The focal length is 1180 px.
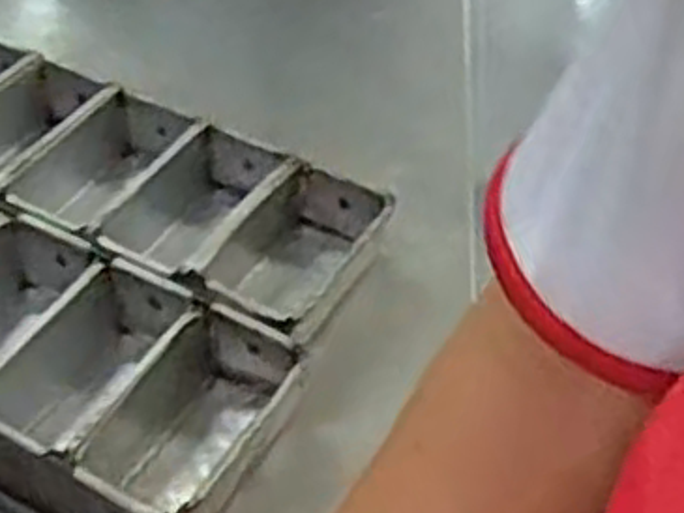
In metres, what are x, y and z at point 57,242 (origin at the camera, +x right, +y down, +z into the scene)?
(-0.192, -0.010, 0.784)

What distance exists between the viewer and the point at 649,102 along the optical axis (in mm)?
340

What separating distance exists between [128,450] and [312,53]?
0.53 m

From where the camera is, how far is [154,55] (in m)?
1.08

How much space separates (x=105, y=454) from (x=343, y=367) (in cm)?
20.0

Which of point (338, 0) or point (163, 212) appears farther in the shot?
point (338, 0)

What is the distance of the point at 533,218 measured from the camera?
388 millimetres

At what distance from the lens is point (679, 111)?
326 millimetres

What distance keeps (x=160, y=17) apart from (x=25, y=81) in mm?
241

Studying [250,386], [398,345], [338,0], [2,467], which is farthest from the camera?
[338,0]

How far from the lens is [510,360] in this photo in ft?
1.35

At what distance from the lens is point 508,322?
1.343 ft

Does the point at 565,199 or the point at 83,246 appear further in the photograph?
the point at 83,246

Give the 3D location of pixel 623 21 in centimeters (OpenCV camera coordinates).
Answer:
(8.0, -6.7, 35.0)

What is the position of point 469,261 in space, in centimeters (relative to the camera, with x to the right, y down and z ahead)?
(9.4, 0.4, 89.3)

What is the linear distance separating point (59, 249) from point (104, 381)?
97 mm

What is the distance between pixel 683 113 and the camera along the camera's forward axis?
0.33 m

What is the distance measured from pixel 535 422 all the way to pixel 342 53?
2.509ft

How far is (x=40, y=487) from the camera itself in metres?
0.65

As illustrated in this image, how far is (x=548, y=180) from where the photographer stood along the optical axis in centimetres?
38.5

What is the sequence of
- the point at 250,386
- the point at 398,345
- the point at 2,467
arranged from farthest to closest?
the point at 398,345 > the point at 250,386 > the point at 2,467

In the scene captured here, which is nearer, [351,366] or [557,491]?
[557,491]

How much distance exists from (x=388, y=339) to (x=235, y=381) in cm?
13.1
